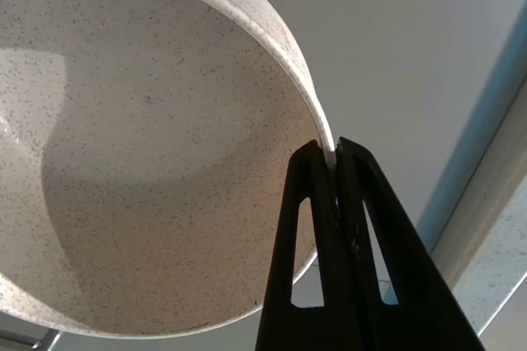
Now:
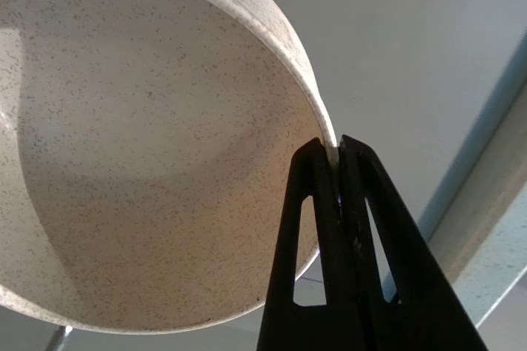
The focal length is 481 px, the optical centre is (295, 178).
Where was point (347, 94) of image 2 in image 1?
[342, 76]
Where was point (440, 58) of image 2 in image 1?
[434, 35]
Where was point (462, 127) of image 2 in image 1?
[463, 107]
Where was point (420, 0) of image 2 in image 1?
out of view
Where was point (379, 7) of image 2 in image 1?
out of view
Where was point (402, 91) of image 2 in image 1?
[397, 71]
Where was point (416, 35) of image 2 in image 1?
[407, 13]
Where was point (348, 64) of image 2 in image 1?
[340, 46]
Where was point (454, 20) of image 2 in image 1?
out of view
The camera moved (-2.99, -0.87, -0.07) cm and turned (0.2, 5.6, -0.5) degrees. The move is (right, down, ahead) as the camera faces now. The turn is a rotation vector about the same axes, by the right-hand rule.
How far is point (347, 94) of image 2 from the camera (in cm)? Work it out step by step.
Match in image 1: (342, 76)
Lens distortion: small
Corrected for the turn = (342, 76) rotated by (-0.2, -5.6, 0.5) degrees = (296, 78)
Shift in x = 296 - 347 = -51 px
Pixels from centre = 296 - 295 = 1 px
Depth = (focal length · move right - pixels from centre · move ahead) / shift = (481 · (-2.99) - 1 · (-0.07)) / (-51) = (-1438.19 - (-0.07)) / (-51) = -1438.12 / (-51) = 28.2 cm
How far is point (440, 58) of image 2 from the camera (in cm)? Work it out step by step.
Match in image 1: (434, 35)
Lens distortion: small
Corrected for the turn = (434, 35) rotated by (-0.2, -5.6, 0.5) degrees = (385, 41)
Shift in x = 385 - 440 = -55 px
Pixels from centre = 385 - 295 = 90 px
Depth = (focal length · move right - pixels from centre · move ahead) / shift = (481 · (-2.99) - 90 · (-0.07)) / (-55) = (-1438.19 - (-6.3)) / (-55) = -1431.89 / (-55) = 26.0 cm
